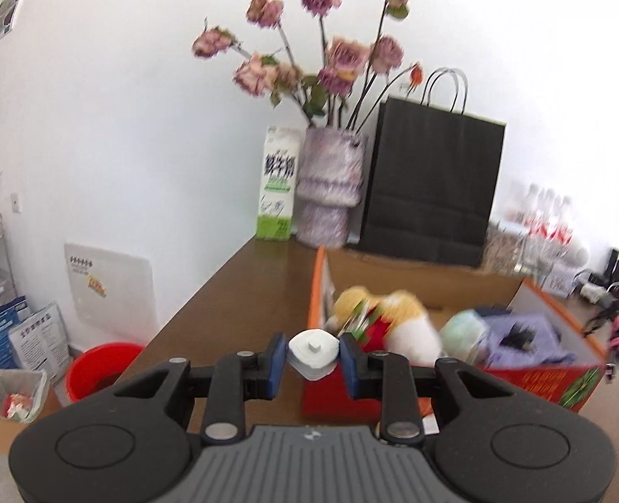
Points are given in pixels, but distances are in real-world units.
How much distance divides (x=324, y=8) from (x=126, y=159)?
66.5cm

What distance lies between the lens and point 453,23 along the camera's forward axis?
0.531 m

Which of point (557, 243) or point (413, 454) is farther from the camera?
point (557, 243)

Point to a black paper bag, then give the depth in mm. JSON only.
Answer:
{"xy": [431, 185], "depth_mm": 567}

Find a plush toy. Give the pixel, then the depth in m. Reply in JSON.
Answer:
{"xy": [404, 322], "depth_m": 0.295}

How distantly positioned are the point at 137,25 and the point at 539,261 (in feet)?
3.990

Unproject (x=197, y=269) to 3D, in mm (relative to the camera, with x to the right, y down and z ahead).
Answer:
(-308, 47, 818)

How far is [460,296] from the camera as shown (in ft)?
1.384

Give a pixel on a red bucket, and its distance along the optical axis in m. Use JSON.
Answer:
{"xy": [100, 368], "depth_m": 0.825}

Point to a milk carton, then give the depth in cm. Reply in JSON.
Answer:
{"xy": [277, 185], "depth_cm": 62.0}

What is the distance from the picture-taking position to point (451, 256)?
23.39 inches

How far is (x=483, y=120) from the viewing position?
50.7 cm

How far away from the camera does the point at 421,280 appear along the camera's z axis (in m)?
0.418

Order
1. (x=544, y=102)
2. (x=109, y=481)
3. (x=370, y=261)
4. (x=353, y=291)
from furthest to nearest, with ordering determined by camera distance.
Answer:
(x=544, y=102)
(x=370, y=261)
(x=353, y=291)
(x=109, y=481)

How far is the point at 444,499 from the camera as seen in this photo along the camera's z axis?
0.118 ft

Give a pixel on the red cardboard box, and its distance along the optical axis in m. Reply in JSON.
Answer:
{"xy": [537, 379], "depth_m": 0.198}

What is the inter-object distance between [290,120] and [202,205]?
1.003 feet

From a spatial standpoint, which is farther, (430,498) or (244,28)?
(244,28)

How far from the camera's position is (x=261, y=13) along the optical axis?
417 millimetres

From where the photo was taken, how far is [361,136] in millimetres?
559

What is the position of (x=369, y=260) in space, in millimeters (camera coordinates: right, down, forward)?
(80, 12, 414)

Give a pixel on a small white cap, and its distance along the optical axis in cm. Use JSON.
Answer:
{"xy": [314, 354], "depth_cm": 12.9}

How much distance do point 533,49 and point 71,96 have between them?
1.357 meters
